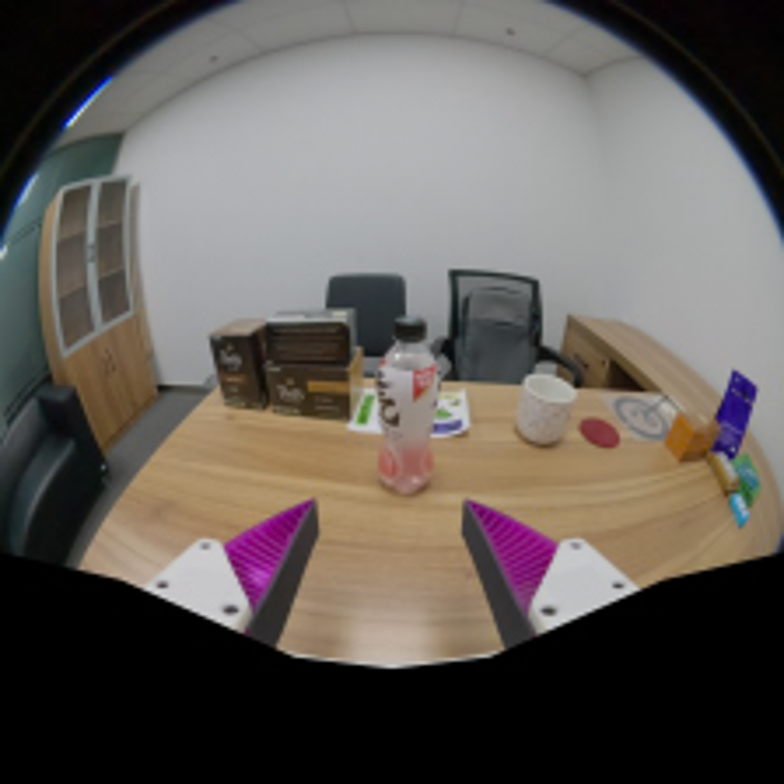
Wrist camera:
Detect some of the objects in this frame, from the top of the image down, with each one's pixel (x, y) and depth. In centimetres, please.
1. black mesh office chair: [379, 299]; 136.2 cm
2. black mesh office chair: [495, 334]; 111.4 cm
3. dark brown box: [327, 334]; 43.9 cm
4. dark brown box: [239, 348]; 46.3 cm
5. wooden cabinet: [600, 365]; 97.6 cm
6. pink drink bottle: [407, 383]; 28.8 cm
7. dark brown box: [302, 390]; 48.1 cm
8. white mug: [544, 407]; 40.3 cm
9. red round coaster: [603, 435]; 45.2 cm

